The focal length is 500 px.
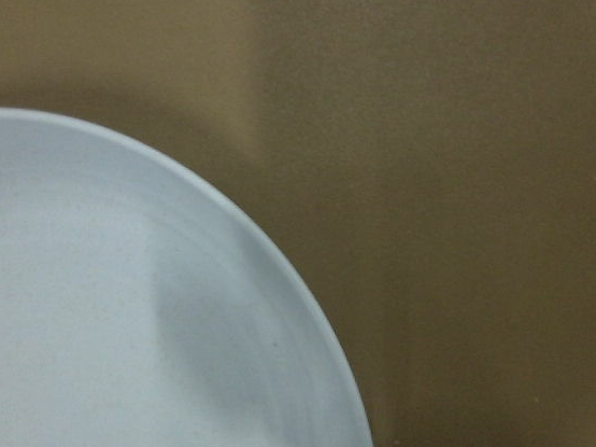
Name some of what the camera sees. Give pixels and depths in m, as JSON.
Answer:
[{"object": "plate", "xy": [131, 326], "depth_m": 0.169}]

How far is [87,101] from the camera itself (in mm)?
176

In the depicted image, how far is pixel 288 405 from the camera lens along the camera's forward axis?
15.7 centimetres

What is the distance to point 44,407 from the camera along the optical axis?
0.574 ft

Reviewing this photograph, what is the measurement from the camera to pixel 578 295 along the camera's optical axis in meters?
0.157

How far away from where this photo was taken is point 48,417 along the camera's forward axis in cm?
17.5

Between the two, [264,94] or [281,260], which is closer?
[281,260]

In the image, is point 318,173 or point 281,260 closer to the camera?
point 281,260

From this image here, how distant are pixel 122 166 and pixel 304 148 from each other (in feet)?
0.191

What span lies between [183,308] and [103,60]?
90 mm

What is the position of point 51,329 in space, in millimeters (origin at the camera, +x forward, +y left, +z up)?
(174, 85, -36)

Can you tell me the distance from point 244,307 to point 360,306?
39 mm

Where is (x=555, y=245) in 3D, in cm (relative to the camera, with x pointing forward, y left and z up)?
(15.7, -8.3, -0.7)

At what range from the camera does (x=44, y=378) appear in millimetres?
175

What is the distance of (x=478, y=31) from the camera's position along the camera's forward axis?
157 mm

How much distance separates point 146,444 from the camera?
0.170 metres

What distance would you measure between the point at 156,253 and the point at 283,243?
42mm
